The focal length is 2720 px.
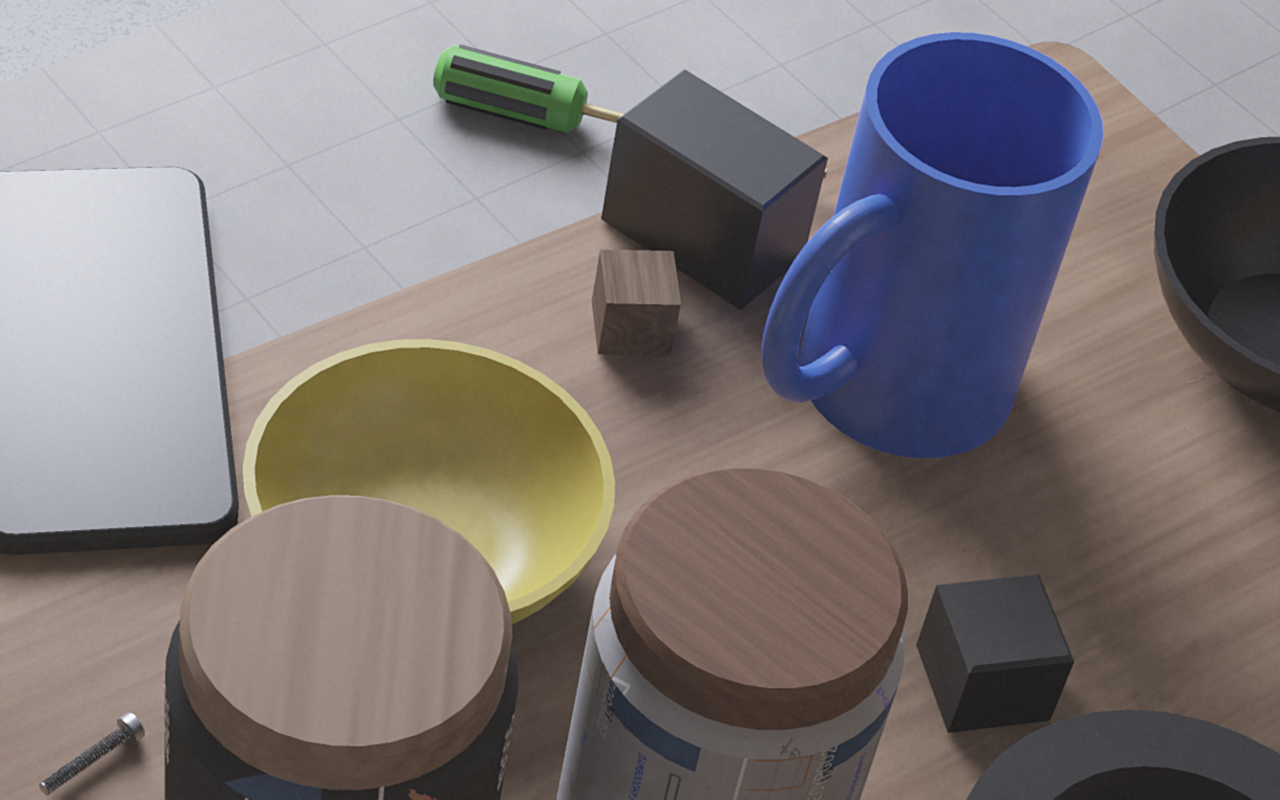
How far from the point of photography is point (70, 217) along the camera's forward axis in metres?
0.804

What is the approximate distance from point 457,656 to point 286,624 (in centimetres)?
3.7

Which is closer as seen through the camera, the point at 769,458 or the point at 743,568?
the point at 743,568

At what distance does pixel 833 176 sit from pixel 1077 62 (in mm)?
112

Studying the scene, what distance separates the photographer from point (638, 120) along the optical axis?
812 mm

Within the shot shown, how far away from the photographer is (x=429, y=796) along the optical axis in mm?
574

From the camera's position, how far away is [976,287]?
0.742 meters

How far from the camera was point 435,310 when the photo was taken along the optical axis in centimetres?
80.9

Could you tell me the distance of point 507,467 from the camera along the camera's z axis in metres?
0.761

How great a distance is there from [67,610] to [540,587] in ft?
0.415

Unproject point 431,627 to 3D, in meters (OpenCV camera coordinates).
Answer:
(-0.044, 0.049, 0.580)

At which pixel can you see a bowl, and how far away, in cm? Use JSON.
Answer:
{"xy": [446, 454], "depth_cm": 76.4}

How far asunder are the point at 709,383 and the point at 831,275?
5.5cm

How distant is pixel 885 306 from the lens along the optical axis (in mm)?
756

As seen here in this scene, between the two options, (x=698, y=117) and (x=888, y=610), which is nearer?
(x=888, y=610)

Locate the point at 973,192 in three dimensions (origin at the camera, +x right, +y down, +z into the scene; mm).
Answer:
(88, -55, 717)

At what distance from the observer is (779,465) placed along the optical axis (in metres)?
0.786

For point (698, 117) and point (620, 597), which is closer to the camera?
point (620, 597)
